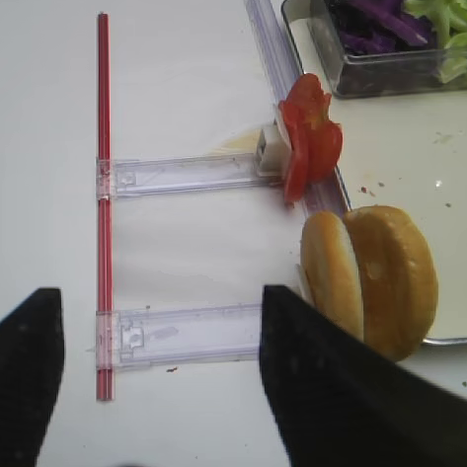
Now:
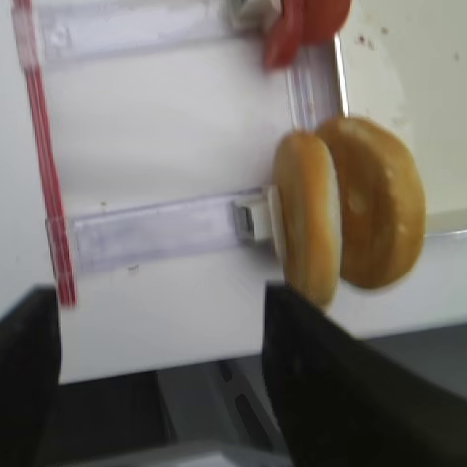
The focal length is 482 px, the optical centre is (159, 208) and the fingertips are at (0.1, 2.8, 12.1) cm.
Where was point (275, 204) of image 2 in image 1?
[302, 279]
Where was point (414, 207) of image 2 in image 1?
[419, 248]
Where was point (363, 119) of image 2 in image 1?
[366, 206]
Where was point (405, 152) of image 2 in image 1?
[402, 212]
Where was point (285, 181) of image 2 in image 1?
[308, 250]
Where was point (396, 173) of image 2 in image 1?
[396, 223]
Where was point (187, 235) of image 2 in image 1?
[223, 339]
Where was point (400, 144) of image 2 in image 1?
[396, 208]
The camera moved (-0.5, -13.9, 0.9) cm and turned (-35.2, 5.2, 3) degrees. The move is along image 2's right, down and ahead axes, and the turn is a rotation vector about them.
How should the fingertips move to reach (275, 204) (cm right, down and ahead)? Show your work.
Same point in image 1: (302, 279)
Lens distortion: small
Without the rotation = (302, 279) rotated by (35.2, -5.2, -3) degrees = (263, -41)
Parallax in y = -41 - 204 = -245 px
Pixels from centre = -41 - 208 = -249 px
Depth = (focal length * move down - pixels from centre * move ahead) / parallax = (482 * (-13.9) - (-249) * 0.9) / (-245) = (-6699.8 - (-224.1)) / (-245) = -6475.7 / (-245) = 26.4 cm
Right of the camera = (x - centre x) * depth / focal length = (275 - 159) * 26.4 / 482 = 6.4 cm
Down from the camera = (y - centre y) * depth / focal length = (204 - 208) * 26.4 / 482 = -0.2 cm
From the fingertips = (right, down, depth) - fingertips = (6.4, -0.2, 26.4) - (0.1, 2.8, 12.1) = (6.3, -3.0, 14.3) cm
Between the fingers? no
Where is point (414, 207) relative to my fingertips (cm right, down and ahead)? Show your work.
Same point in image 1: (419, 248)
Lens distortion: small
Without the rotation = (419, 248) rotated by (35.2, -5.2, -3) degrees = (394, -85)
Parallax in y = -85 - 207 = -292 px
Pixels from centre = -85 - 208 = -293 px
Depth = (focal length * move down - pixels from centre * move ahead) / parallax = (482 * (-13.9) - (-293) * 0.9) / (-292) = (-6699.8 - (-263.7)) / (-292) = -6436.1 / (-292) = 22.0 cm
Right of the camera = (x - centre x) * depth / focal length = (414 - 159) * 22.0 / 482 = 11.6 cm
Down from the camera = (y - centre y) * depth / focal length = (207 - 208) * 22.0 / 482 = 0.0 cm
From the fingertips = (right, down, depth) - fingertips = (11.6, 0.0, 22.0) - (0.1, 2.8, 12.1) = (11.5, -2.8, 9.9) cm
Between the fingers? no
